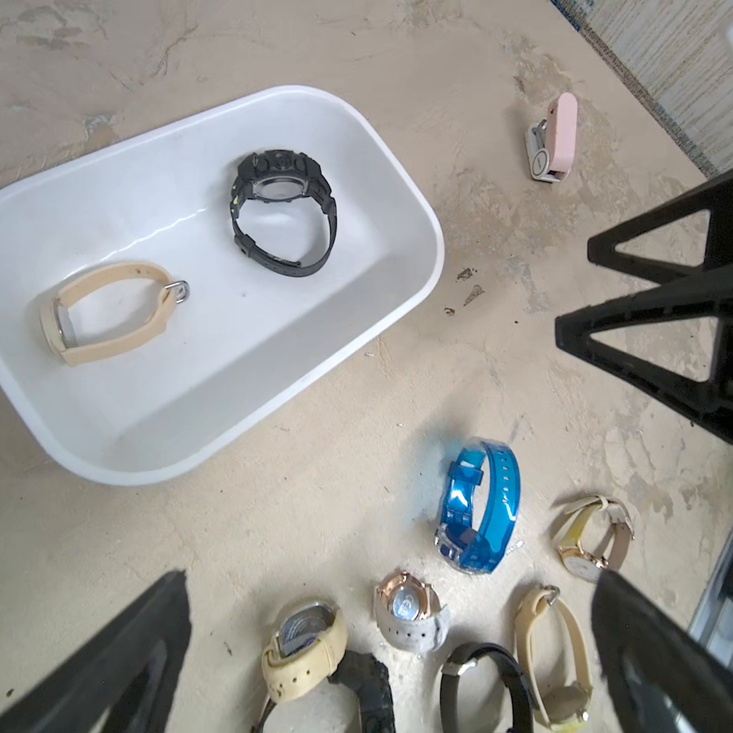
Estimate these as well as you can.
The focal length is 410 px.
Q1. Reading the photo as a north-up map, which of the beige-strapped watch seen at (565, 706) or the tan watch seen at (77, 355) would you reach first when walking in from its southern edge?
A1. The beige-strapped watch

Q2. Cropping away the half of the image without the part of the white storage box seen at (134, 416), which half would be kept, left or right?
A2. Left

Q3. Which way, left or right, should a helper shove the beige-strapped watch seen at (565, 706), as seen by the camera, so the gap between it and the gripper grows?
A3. Right

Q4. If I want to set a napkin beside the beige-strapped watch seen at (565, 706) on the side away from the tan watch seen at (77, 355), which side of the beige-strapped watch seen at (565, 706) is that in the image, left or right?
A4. Right

